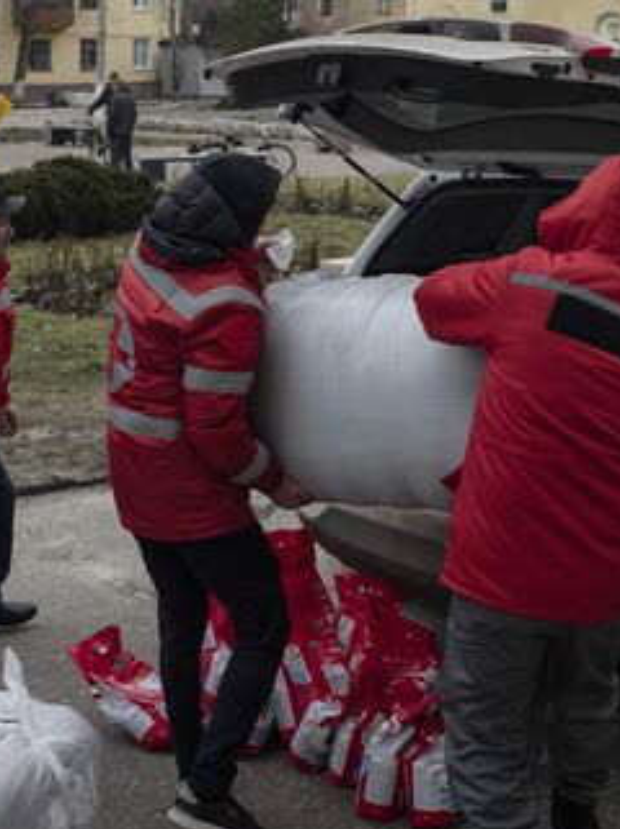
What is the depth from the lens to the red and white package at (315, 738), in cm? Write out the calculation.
Opposite edges: (326, 697), (304, 768)
Physical size parallel to the image plane ≈ 20.5 cm
Apparent size = √((326 - 304)² + (768 - 697)²) = 74 px
Focal length ≈ 1660 px
Depth = focal length × physical size / apparent size = 1660 × 20.5 / 74 = 459.9 cm
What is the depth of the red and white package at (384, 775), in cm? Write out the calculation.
Opposite edges: (392, 716), (376, 820)
Physical size parallel to the image plane ≈ 27.4 cm
Apparent size = √((392 - 376)² + (820 - 716)²) = 105 px
Depth = focal length × physical size / apparent size = 1660 × 27.4 / 105 = 433.2 cm
